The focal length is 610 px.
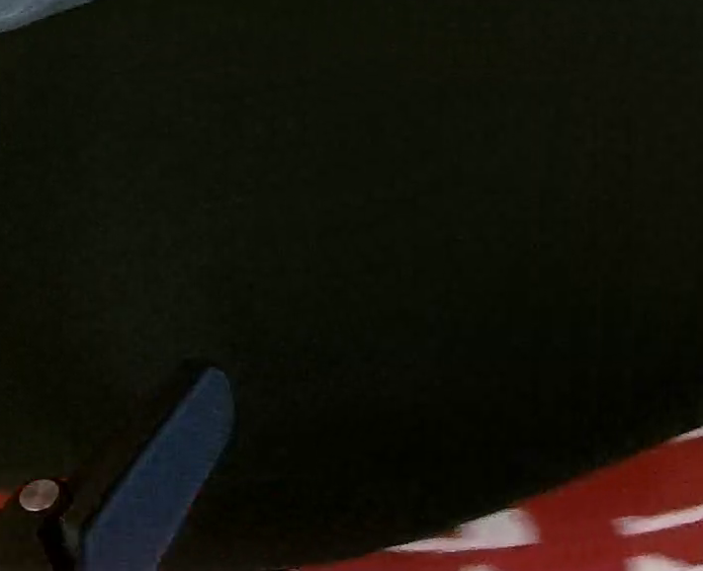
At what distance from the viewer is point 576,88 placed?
5.99 inches

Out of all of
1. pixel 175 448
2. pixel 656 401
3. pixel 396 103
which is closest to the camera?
pixel 175 448

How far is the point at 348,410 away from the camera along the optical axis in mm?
158

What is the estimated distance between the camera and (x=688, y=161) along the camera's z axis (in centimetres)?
14.5

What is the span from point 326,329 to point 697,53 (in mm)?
130

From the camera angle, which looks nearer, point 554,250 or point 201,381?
point 201,381

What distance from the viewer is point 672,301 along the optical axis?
0.143 metres

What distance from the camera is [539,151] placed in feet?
0.504

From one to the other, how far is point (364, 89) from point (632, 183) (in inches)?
3.08

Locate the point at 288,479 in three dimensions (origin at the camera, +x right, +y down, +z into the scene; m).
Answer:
(-0.018, 0.052, 0.158)

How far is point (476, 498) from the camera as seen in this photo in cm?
14.9

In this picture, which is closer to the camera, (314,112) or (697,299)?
(697,299)

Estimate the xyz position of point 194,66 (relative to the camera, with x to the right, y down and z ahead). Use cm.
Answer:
(-4.9, -6.3, 17.0)

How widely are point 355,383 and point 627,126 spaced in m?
0.100

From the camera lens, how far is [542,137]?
0.504 ft

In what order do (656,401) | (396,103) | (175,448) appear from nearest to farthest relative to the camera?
1. (175,448)
2. (656,401)
3. (396,103)

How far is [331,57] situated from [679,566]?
0.595 feet

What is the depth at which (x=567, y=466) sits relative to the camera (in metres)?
0.144

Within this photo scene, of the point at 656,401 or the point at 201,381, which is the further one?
the point at 656,401

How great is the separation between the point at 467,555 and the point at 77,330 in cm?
13.1

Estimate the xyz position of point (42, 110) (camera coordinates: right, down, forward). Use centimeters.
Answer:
(-10.9, -5.4, 18.5)

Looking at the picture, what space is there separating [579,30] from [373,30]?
6.0 centimetres

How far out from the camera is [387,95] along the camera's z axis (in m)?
0.162
